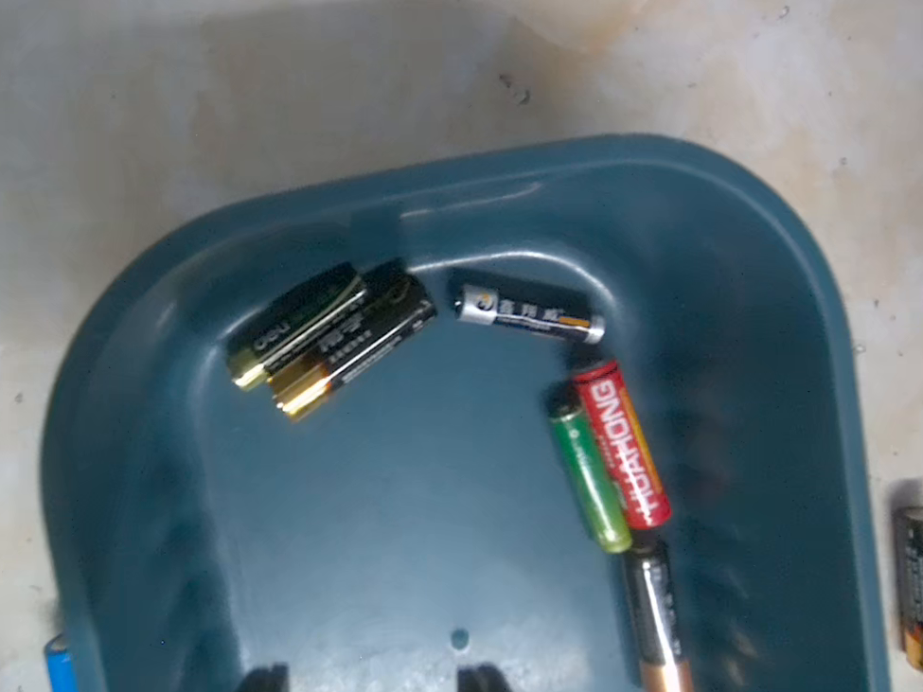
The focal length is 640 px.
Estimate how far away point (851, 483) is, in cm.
13.2
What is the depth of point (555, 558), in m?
0.19
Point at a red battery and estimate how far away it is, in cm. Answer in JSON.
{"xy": [597, 384], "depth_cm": 18.1}
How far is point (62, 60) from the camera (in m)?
0.17
